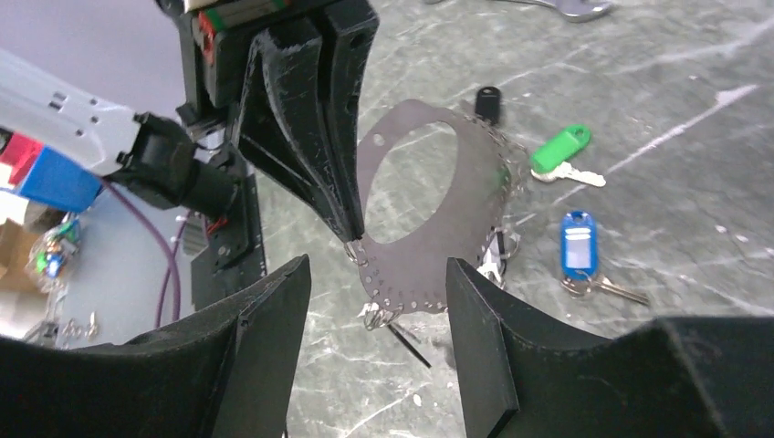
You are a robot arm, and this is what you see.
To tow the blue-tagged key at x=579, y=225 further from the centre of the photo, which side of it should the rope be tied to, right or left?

right

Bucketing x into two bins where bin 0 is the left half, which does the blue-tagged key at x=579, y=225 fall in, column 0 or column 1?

column 1

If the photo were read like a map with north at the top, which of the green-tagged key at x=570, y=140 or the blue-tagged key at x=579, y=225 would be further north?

the green-tagged key

